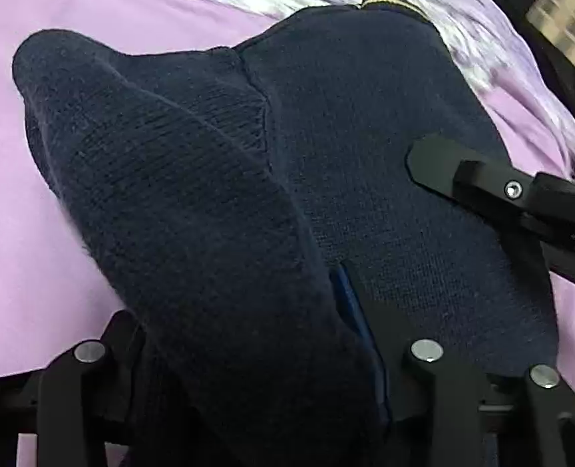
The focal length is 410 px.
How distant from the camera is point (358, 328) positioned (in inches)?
3.62

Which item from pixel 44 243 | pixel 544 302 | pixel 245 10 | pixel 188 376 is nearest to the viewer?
pixel 188 376

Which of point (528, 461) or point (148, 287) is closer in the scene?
point (528, 461)

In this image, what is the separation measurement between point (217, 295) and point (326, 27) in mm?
132

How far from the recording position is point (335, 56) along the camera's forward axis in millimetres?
152

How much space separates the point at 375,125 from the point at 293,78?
3.6 centimetres

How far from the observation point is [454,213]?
0.419 feet

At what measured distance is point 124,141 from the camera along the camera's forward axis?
0.086 metres

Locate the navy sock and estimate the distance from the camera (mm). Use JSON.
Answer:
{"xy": [263, 215], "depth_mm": 93}

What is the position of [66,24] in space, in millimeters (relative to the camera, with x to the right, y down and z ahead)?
(-158, -145, 232)

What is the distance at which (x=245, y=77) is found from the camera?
0.145m

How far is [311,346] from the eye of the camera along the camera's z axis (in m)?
0.085

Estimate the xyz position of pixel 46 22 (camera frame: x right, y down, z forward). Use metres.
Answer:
(-0.171, -0.145, 0.225)

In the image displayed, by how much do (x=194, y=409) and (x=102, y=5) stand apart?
0.303 metres

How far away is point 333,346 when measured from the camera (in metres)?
0.086

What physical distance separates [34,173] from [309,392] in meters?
0.151

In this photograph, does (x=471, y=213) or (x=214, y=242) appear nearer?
(x=214, y=242)

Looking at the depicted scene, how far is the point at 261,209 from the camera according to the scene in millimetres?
93
